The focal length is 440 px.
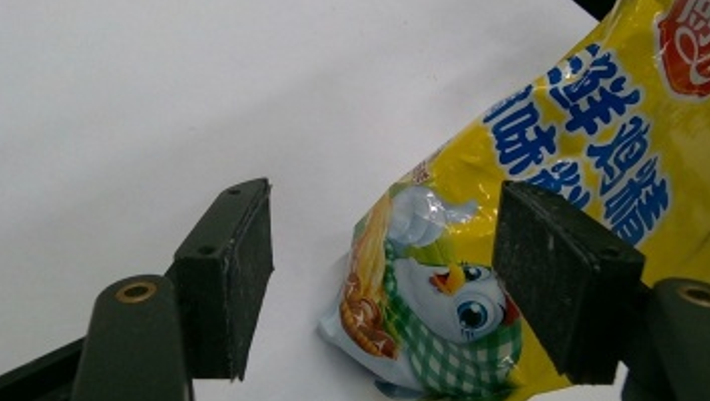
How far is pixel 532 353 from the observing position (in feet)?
0.442

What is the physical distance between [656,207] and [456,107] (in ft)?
0.817

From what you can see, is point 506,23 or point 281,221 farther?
point 506,23

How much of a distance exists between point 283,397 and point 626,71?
0.179m

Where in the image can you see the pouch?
[484,217]

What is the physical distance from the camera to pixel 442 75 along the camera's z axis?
36.3 centimetres

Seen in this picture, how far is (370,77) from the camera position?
327mm

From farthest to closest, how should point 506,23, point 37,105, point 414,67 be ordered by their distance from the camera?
1. point 506,23
2. point 414,67
3. point 37,105

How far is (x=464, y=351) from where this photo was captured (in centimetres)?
14.9

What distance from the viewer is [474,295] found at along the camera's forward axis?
148mm

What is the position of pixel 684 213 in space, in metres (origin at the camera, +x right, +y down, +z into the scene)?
(0.077, 0.003, 0.103)

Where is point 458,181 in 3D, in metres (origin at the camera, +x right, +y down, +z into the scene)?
(0.039, -0.007, 0.165)

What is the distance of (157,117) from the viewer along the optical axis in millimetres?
238

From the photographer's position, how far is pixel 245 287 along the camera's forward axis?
84 mm

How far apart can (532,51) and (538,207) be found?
0.410 metres

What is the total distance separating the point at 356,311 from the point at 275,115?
0.469 feet

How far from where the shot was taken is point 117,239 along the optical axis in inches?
7.71

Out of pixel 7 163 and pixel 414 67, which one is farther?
pixel 414 67
